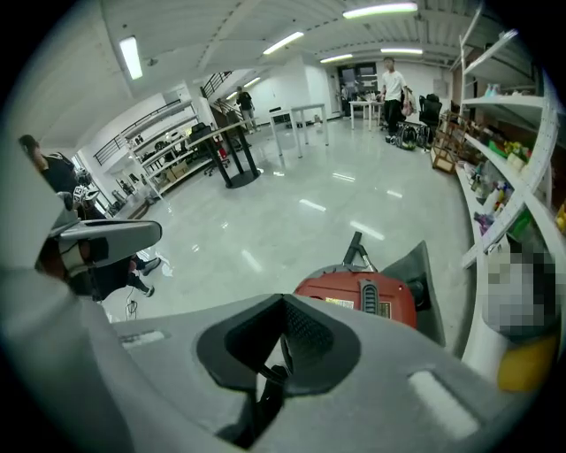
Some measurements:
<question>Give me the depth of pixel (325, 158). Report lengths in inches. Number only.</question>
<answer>69.0</answer>
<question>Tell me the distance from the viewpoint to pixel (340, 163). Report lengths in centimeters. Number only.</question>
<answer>157.0</answer>
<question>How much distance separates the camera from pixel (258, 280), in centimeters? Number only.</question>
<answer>76.8</answer>
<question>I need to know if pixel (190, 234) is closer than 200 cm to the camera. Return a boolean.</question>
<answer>true</answer>
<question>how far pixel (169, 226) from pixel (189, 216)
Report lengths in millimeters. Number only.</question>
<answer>387</answer>
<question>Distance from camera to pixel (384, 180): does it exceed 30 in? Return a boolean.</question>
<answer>true</answer>
